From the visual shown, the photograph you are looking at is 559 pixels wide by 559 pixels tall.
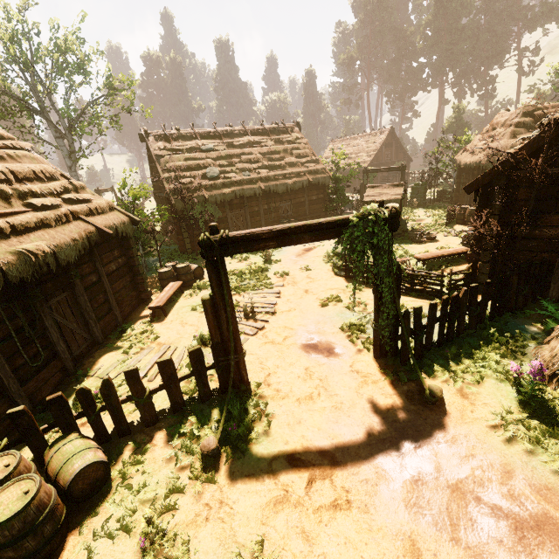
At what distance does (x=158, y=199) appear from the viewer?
77.9 ft

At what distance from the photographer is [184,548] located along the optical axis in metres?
3.76

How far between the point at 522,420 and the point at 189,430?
6.05 m

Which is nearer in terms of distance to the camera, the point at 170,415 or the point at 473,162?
the point at 170,415

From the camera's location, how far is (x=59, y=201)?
29.3ft

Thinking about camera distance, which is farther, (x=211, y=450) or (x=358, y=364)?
(x=358, y=364)

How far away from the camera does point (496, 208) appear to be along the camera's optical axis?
26.9 feet

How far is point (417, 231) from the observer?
631 inches

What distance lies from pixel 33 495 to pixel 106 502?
114 centimetres

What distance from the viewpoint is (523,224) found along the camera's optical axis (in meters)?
7.21

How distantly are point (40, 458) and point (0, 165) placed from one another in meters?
8.04

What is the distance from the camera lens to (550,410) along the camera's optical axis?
16.7 ft

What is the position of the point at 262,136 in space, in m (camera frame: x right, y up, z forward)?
(-1.35, 11.33, 22.17)

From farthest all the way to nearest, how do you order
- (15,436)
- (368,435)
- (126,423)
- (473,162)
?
1. (473,162)
2. (15,436)
3. (126,423)
4. (368,435)

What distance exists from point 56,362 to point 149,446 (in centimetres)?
407

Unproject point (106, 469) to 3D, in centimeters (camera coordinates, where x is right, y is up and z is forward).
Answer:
(-290, -320, 470)

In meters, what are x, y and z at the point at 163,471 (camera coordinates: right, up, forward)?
(-2.02, -3.34, 4.87)

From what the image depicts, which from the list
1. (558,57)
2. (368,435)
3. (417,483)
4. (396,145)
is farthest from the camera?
(558,57)

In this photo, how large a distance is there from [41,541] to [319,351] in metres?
5.95

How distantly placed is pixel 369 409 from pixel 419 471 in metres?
1.35

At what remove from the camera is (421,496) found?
4211mm

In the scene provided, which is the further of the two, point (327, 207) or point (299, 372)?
point (327, 207)

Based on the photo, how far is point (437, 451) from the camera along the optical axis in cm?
468
